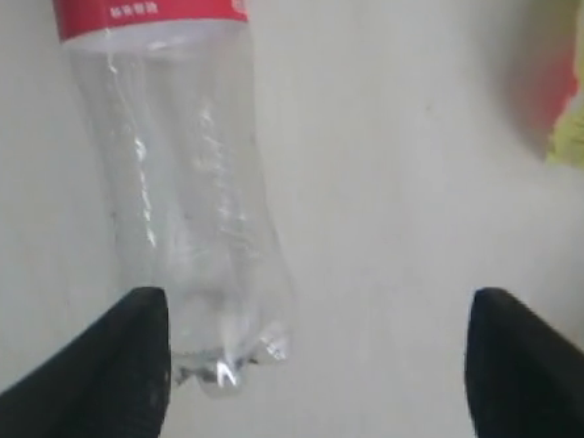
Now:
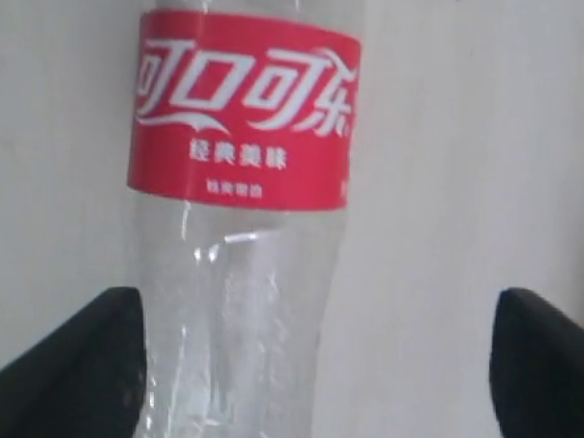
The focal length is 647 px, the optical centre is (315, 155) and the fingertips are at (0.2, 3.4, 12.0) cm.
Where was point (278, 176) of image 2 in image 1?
out of view
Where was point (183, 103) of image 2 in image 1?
out of view
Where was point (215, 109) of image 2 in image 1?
out of view
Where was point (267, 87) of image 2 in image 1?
out of view
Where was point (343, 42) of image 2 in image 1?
out of view
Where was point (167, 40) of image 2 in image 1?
out of view
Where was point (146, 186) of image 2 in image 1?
[71, 32]
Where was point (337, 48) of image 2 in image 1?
out of view
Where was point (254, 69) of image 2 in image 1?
out of view
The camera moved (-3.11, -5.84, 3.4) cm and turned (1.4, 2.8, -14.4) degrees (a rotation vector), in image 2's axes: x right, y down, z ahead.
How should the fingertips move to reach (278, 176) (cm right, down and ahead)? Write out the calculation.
Match in image 1: out of view, so can't triangulate
Depth by eye ≈ 15.5 cm
Right of the camera = (x − centre x) × depth / focal length = (278 − 315) × 15.5 / 647 = -0.9 cm
Down from the camera = (y − centre y) × depth / focal length = (176 − 155) × 15.5 / 647 = 0.5 cm
Offset = (right, down, depth) − fingertips = (-0.9, 0.5, 15.5) − (0.2, 3.4, 12.0) = (-1.1, -2.9, 3.5) cm
Between the fingers? no
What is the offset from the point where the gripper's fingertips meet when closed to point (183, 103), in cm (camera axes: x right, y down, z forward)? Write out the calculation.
Match in image 1: out of view, so can't triangulate
Depth by eye ≈ 15.4 cm
Right of the camera = (x − centre x) × depth / focal length = (183 − 315) × 15.4 / 647 = -3.1 cm
Down from the camera = (y − centre y) × depth / focal length = (103 − 155) × 15.4 / 647 = -1.2 cm
Offset = (right, down, depth) − fingertips = (-3.1, -1.2, 15.4) − (0.2, 3.4, 12.0) = (-3.3, -4.6, 3.4) cm
Between the fingers? no
